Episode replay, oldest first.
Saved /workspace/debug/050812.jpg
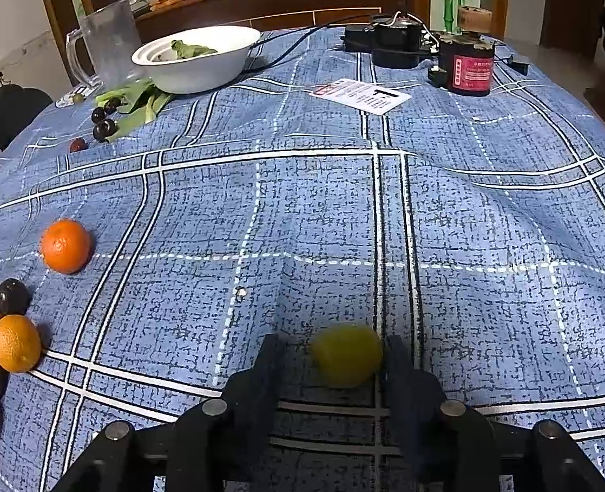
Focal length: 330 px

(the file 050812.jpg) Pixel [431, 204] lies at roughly seven inches from the camera.
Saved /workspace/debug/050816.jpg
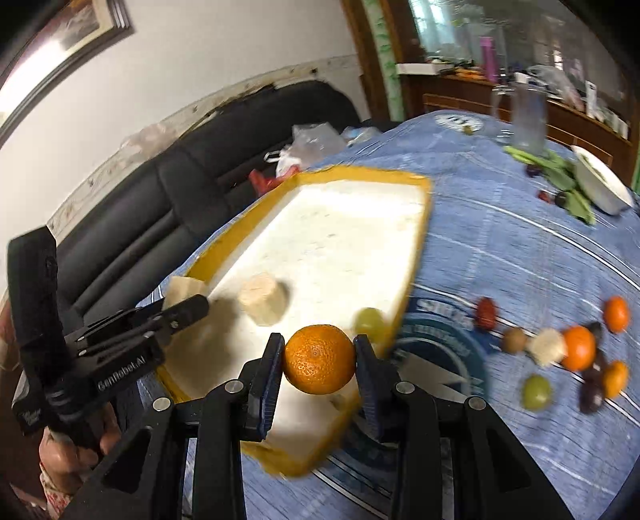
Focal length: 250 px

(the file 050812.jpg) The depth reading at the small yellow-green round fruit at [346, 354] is four inches.
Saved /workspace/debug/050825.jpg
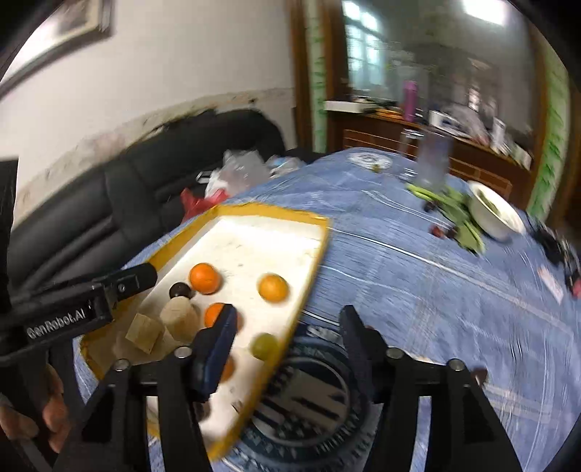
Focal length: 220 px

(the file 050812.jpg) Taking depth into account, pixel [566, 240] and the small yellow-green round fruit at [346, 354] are five inches apart.
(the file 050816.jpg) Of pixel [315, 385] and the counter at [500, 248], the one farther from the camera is the counter at [500, 248].
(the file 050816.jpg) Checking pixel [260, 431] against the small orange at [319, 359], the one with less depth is pixel [260, 431].
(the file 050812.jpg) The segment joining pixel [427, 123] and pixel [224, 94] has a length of eight inches.
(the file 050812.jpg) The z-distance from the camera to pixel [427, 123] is nine inches.
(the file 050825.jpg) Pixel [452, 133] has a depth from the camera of twenty-eight inches.
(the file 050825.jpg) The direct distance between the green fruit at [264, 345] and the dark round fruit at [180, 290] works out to five inches.
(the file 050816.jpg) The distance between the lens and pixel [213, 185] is thirty-three inches.
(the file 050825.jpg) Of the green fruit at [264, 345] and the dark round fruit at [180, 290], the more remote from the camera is the dark round fruit.
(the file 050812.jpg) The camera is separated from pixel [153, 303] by six inches.
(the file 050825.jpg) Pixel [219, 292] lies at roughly ten inches from the camera.
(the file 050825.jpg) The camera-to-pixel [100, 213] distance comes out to twenty-six inches.
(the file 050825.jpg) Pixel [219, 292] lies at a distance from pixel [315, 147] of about sixty-one inches.
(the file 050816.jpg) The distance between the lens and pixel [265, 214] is twelve inches.
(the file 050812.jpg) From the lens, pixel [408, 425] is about three inches away.
